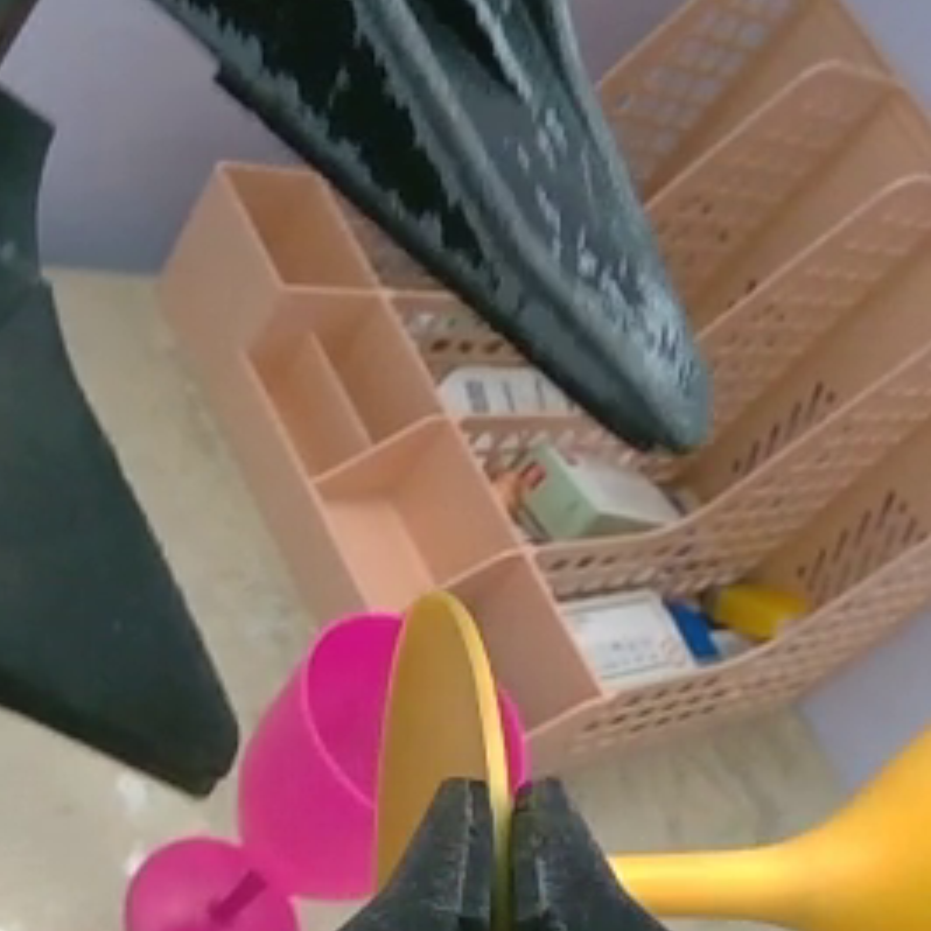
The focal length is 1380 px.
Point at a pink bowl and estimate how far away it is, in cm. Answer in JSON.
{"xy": [316, 747], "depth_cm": 42.1}
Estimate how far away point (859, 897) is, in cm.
18.3
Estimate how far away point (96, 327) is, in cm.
70.0
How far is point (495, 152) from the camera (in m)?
0.120
